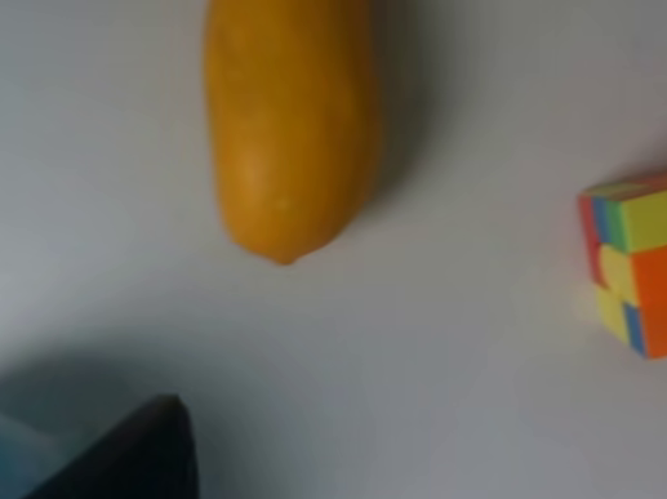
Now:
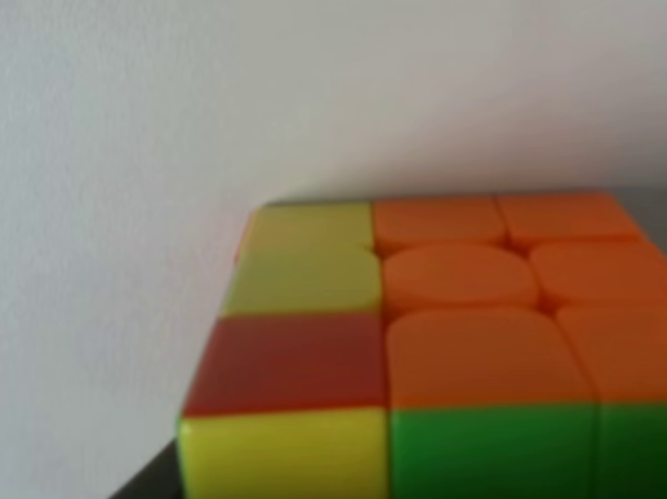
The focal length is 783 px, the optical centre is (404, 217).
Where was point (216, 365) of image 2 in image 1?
[615, 198]
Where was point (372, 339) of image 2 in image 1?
[655, 187]
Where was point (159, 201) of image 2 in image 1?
[547, 195]
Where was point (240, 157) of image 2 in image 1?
[573, 172]
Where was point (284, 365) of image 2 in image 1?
[634, 193]
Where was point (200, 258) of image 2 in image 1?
[564, 214]
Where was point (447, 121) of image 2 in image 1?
[644, 144]
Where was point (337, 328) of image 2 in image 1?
[642, 189]
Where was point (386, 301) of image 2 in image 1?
[652, 186]
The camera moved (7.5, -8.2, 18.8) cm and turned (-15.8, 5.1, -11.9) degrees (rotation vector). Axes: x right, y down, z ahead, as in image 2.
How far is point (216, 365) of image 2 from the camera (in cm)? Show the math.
In image 1: (615, 198)
Lens distortion: small
With the camera's turn undone = (615, 198) rotated by (15.8, -5.1, 11.9) degrees = (571, 18)
Parallax in x = 571 − 216 = 355 px
Pixels from centre = 571 − 404 = 167 px
Depth = (focal length × move right − pixels from centre × move ahead) ÷ parallax = (783 × 7.5 − 167 × 18.8) ÷ 355 = (5872.5 − 3139.6) ÷ 355 = 2732.9 ÷ 355 = 7.7 cm
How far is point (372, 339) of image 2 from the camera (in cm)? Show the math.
In image 1: (655, 187)
Lens distortion: small
With the camera's turn undone = (655, 187) rotated by (15.8, -5.1, 11.9) degrees = (612, 15)
Parallax in y = 15 − 339 = -324 px
Pixels from centre = 15 − 217 = -202 px
Depth = (focal length × move down − pixels from centre × move ahead) ÷ parallax = (783 × (-8.2) − (-202) × 18.8) ÷ (-324) = (-6420.6 − (-3797.6)) ÷ (-324) = -2623 ÷ (-324) = 8.1 cm
